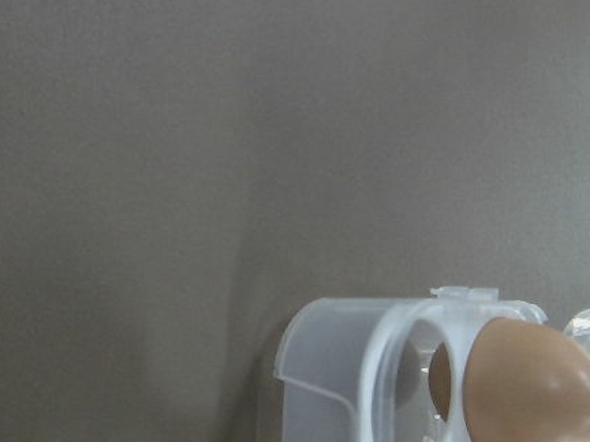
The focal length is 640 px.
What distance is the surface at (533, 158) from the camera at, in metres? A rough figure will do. I'd estimate 0.30 m.
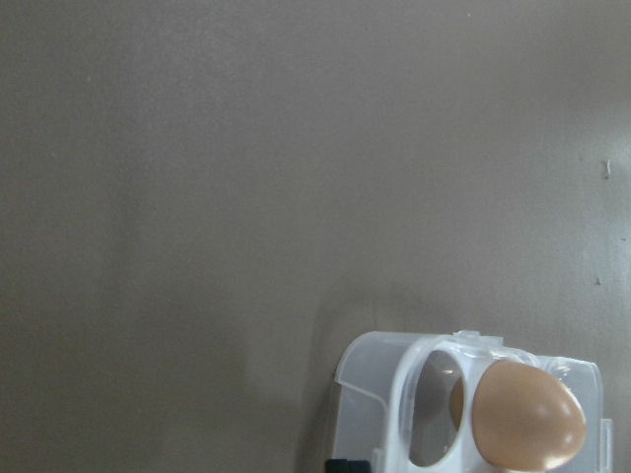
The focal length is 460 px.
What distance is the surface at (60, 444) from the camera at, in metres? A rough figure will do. I'd estimate 0.12 m.
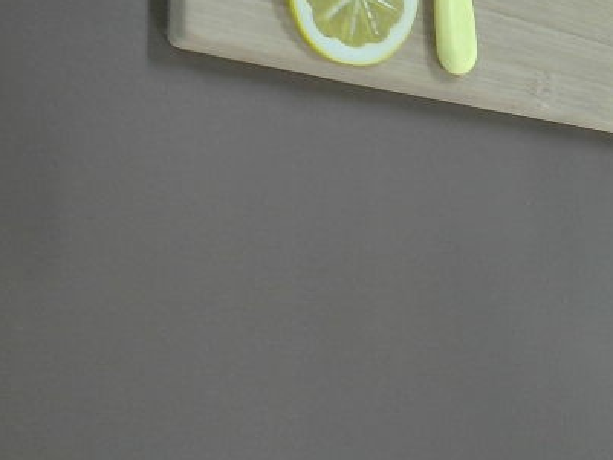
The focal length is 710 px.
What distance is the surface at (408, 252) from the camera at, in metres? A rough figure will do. I'd estimate 0.32 m.
